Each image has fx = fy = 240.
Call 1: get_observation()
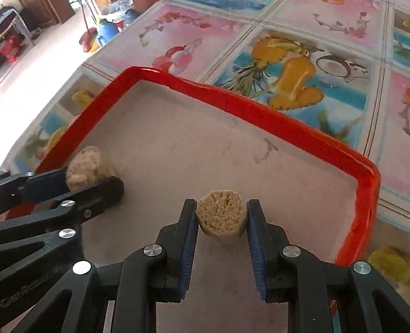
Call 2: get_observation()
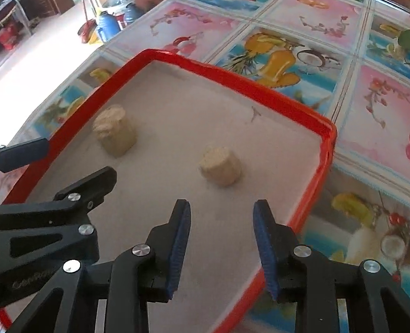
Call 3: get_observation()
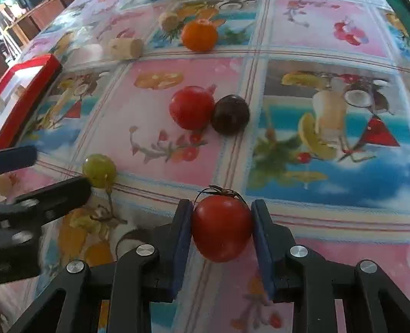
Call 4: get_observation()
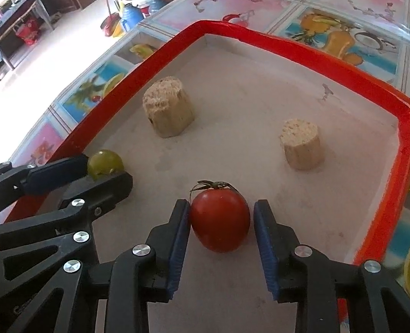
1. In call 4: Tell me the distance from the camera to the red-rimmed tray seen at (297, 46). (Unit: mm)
145mm.
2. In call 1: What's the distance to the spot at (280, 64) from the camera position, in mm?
184mm.
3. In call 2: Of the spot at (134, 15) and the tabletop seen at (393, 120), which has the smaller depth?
The tabletop seen at (393, 120).
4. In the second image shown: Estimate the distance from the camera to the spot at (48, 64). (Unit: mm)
1721mm.
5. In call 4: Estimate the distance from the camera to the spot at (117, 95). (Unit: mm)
171mm.
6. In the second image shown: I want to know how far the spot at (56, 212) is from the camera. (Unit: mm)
100mm.
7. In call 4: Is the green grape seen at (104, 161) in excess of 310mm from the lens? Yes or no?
No.
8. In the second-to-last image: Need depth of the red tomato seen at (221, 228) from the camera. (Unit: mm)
106mm.
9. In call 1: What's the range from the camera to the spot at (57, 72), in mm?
1737mm.
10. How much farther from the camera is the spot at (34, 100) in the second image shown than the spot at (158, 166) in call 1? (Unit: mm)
1341mm.
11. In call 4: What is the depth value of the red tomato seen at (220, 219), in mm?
109mm.
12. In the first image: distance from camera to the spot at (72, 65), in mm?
1718mm.
